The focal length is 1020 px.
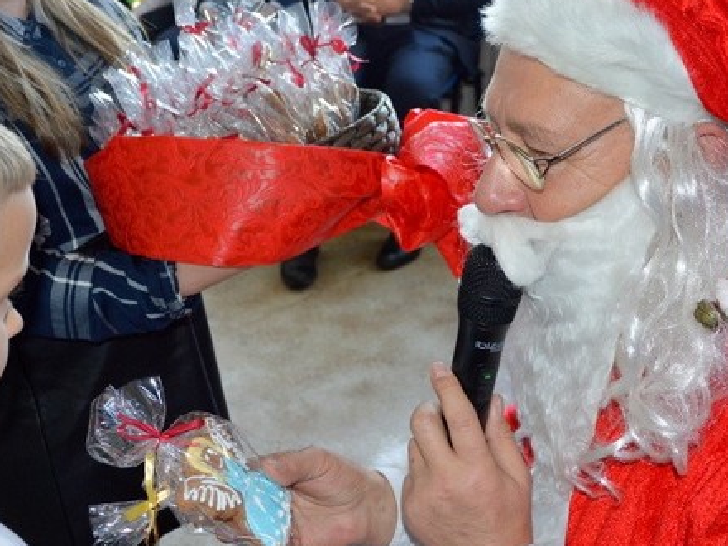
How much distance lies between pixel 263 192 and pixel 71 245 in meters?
0.45

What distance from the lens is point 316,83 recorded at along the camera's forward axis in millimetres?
1499

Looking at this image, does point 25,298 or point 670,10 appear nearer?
point 670,10

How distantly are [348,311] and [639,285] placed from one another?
3.11m

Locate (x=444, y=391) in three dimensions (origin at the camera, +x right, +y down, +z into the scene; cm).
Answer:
(10, 15, 128)

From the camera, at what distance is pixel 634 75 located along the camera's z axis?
124cm

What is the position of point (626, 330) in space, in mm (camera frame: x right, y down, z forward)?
(331, 71, 1290)

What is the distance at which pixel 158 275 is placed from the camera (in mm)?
1610

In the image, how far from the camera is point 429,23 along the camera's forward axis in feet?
16.6

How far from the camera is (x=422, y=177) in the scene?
150 cm

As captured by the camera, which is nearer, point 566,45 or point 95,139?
point 566,45

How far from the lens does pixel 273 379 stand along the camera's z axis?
3844 millimetres

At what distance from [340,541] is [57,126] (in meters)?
0.79

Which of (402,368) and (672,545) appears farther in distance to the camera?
(402,368)

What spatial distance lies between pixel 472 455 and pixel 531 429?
22cm

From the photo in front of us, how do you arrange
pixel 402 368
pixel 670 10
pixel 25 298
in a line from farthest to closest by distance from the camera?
pixel 402 368 > pixel 25 298 > pixel 670 10

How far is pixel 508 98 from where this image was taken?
132 centimetres

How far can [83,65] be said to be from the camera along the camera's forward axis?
1803 millimetres

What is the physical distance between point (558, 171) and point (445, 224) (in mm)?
286

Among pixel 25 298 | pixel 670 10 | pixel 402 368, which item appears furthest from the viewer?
pixel 402 368

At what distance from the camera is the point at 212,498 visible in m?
1.36

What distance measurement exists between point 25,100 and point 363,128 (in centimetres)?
56

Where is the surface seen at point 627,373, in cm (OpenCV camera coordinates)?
(33, 12, 128)
